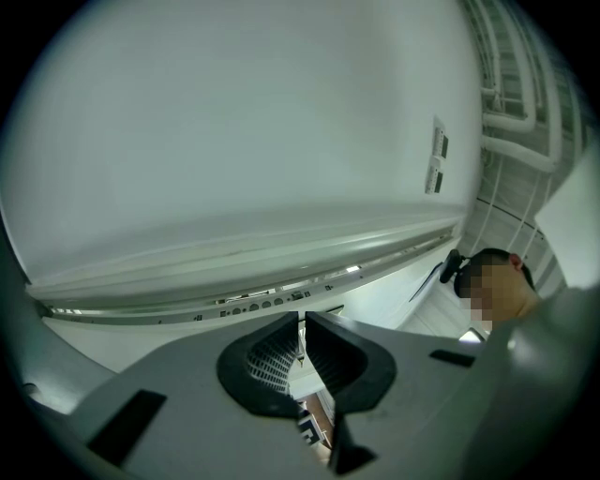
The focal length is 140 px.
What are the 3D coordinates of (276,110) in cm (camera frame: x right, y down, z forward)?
(-3.4, -16.2, 13.7)

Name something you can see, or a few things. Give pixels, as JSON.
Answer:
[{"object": "person", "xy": [497, 281]}]

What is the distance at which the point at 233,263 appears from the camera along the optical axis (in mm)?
206

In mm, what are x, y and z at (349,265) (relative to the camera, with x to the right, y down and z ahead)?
(99, 55, 296)

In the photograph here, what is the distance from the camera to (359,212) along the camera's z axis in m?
0.26

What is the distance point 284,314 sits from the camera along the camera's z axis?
9.6 cm

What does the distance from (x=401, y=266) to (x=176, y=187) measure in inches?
19.51

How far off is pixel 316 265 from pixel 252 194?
16.7 cm

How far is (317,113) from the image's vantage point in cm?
15.3

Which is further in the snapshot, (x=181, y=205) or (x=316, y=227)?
(x=316, y=227)

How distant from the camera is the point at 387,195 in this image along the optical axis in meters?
0.27

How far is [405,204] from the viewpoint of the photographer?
0.30 m

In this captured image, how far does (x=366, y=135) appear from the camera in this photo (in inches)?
7.48

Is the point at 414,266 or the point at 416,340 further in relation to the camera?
the point at 414,266

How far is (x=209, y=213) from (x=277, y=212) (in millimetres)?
97

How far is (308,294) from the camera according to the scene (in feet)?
0.85

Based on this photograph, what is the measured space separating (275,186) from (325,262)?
0.16m

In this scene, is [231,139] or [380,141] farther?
[380,141]
